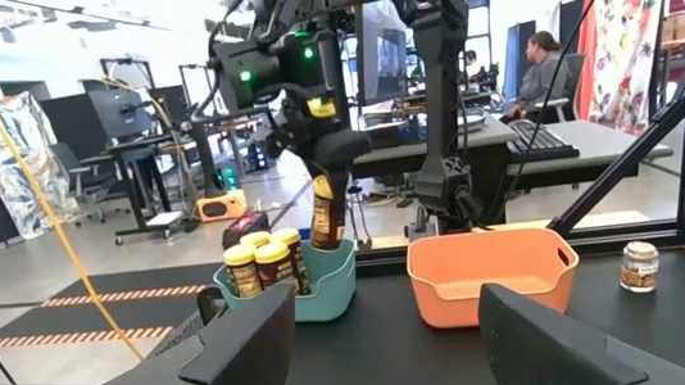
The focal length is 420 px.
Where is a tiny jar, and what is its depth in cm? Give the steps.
Position in the image: (642, 256)
Edges: (637, 292), (642, 241)
Size in the image = √((642 - 637)² + (292 - 241)²) = 51 px
Actual size ≈ 6.9 cm
Depth = focal length · actual size / size in the image = 420 · 6.9 / 51 = 56.8 cm
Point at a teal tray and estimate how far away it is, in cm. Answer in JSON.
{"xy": [322, 306], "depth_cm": 59.5}
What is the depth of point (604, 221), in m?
0.78
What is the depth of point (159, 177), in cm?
418.6
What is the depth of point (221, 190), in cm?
425.0
